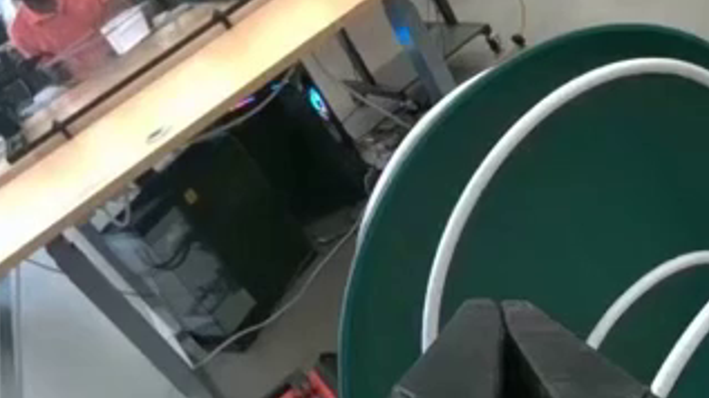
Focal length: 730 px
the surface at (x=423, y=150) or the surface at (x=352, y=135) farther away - The surface at (x=352, y=135).
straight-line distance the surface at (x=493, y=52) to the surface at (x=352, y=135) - 69 centimeters.
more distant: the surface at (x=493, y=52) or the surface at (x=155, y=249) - The surface at (x=493, y=52).
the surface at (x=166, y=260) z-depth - 226 centimeters.
